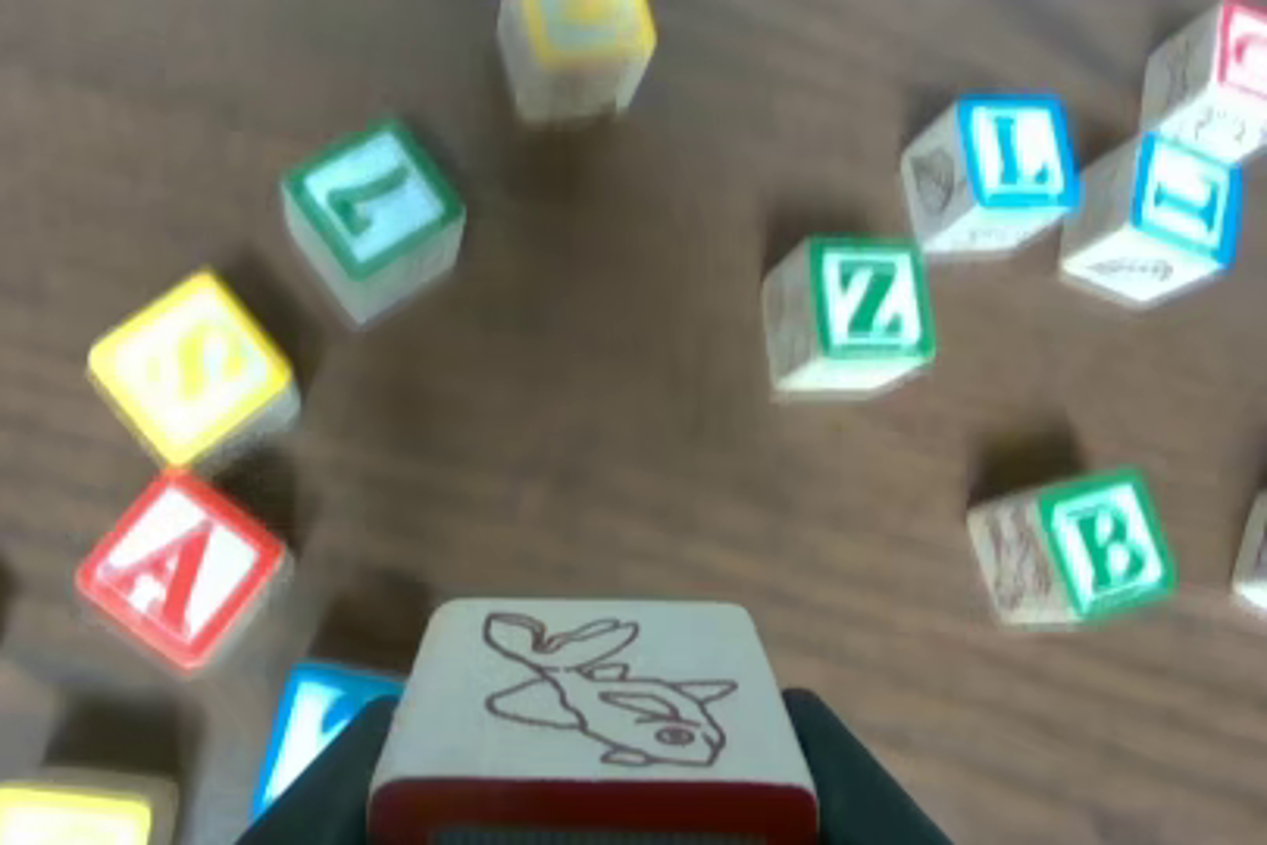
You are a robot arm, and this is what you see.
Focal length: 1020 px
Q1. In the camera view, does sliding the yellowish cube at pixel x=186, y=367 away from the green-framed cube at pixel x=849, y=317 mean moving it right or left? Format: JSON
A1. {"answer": "left"}

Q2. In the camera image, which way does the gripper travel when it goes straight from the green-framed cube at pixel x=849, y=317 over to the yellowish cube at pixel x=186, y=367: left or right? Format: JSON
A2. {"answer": "left"}

